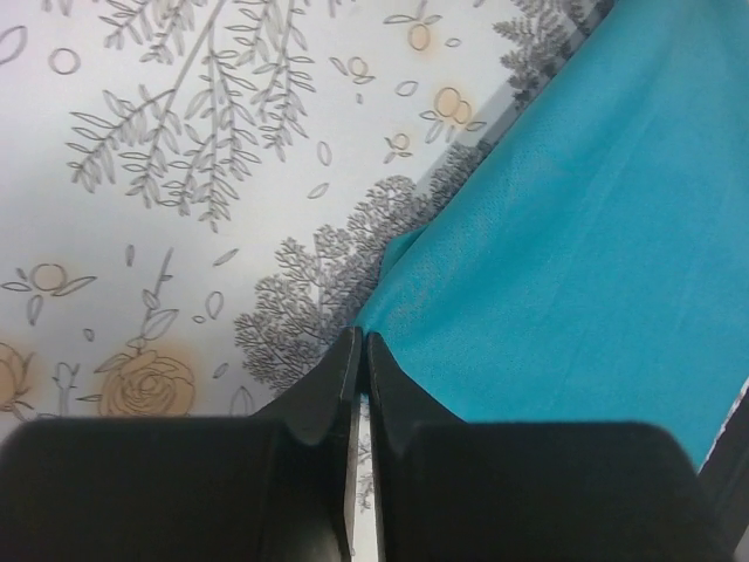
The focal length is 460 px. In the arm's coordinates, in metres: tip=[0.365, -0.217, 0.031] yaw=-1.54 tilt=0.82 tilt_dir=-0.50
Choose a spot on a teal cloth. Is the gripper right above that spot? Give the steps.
Teal cloth: pixel (576, 289)
Going straight down, the gripper lands at: (338, 327)
Offset right in the picture ≈ 0.108 m
Offset up in the picture ≈ 0.007 m
Picture right, in the arm's axes = (cos(yaw), sin(yaw)) = (cos(-1.54), sin(-1.54)) = (0.031, -1.000)
Picture up, in the arm's axes = (-sin(yaw), cos(yaw)) = (1.000, 0.031)
Move = offset right × picture right + offset up × picture up = 0.108 × (0.031, -1.000) + 0.007 × (1.000, 0.031) = (0.010, -0.108) m
New position = tip + move = (0.365, -0.217) + (0.010, -0.108) = (0.375, -0.325) m
Length of the move = √(0.010² + (-0.108)²) = 0.108 m
Lined up (within 0.02 m)? 0.108 ≥ 0.02, so no
